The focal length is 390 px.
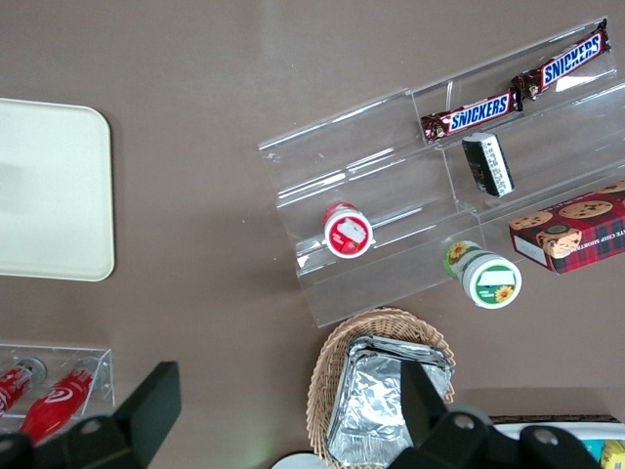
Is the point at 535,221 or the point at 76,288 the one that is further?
the point at 76,288

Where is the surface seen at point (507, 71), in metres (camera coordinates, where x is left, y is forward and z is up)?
(-0.265, 0.547, 0.224)

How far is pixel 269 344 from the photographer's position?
0.64 meters

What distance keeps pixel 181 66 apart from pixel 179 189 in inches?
6.66

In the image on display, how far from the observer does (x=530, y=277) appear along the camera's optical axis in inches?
24.48

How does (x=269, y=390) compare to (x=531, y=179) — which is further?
(x=269, y=390)

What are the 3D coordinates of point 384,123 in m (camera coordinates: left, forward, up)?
(-0.094, 0.554, 0.155)

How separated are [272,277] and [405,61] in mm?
371

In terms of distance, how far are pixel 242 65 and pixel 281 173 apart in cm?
15.5

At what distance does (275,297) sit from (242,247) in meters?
0.10

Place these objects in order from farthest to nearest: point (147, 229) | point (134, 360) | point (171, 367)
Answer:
point (134, 360)
point (147, 229)
point (171, 367)

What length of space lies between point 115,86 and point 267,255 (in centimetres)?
31.7

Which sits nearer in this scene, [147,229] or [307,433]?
[147,229]

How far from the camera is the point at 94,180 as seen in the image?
0.57m

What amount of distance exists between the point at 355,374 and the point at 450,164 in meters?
0.34

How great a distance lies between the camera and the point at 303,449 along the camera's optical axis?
689 millimetres

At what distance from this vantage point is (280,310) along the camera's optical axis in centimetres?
62.6

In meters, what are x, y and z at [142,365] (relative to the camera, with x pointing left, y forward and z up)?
(0.293, 0.647, -0.223)

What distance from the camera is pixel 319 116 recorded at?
0.55 metres

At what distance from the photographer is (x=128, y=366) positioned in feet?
2.12

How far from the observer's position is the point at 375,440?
0.58m

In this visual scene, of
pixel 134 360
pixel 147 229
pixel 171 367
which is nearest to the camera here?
pixel 171 367

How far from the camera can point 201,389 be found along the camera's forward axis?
2.157ft
